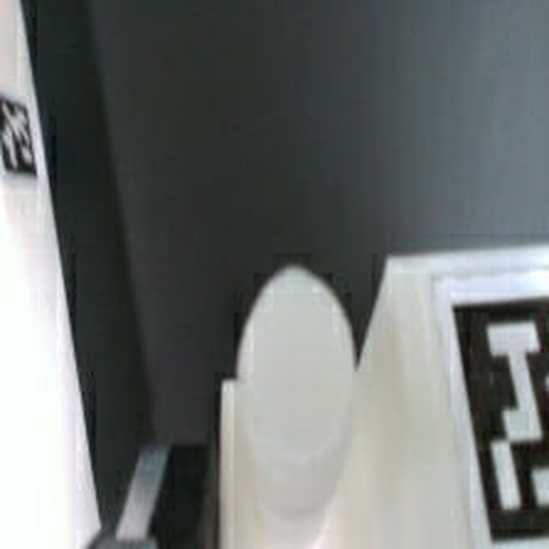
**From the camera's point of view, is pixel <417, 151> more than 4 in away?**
Yep.

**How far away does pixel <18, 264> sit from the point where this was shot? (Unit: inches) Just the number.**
6.5

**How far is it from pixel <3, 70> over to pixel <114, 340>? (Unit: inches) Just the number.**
3.2

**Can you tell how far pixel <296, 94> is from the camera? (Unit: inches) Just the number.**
6.9

